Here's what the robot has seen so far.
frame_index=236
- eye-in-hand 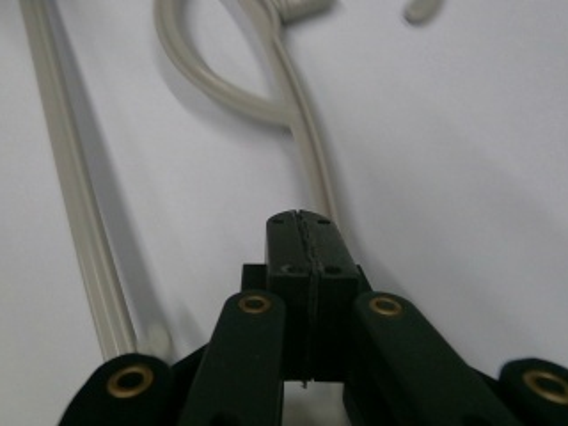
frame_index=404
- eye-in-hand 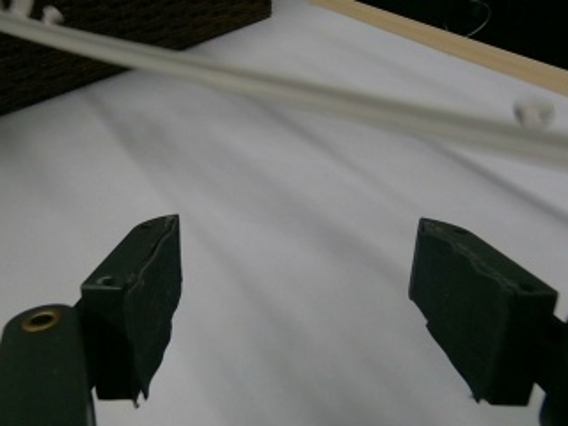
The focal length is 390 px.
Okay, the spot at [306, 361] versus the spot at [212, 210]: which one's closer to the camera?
The spot at [306, 361].
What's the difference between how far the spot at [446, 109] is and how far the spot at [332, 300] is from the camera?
About 11.4 cm.
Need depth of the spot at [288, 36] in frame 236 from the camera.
About 17.9 cm.
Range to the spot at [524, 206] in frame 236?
About 14.7 cm.
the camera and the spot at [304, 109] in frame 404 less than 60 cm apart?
Yep.
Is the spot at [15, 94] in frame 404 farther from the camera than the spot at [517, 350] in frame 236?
Yep.
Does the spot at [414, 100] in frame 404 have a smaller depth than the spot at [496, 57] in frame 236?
Nope.
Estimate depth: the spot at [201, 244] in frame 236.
About 14.4 cm.
